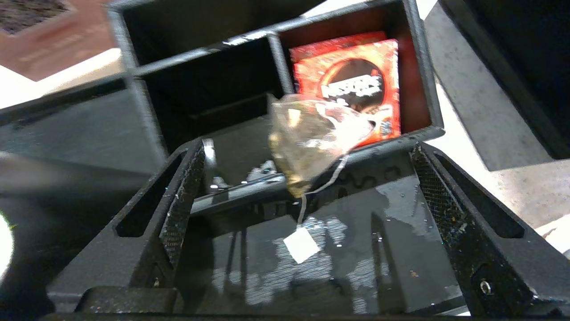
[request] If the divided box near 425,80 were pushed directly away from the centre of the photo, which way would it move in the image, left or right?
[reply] Right.
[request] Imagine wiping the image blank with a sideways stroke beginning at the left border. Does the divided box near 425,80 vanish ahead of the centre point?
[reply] No.
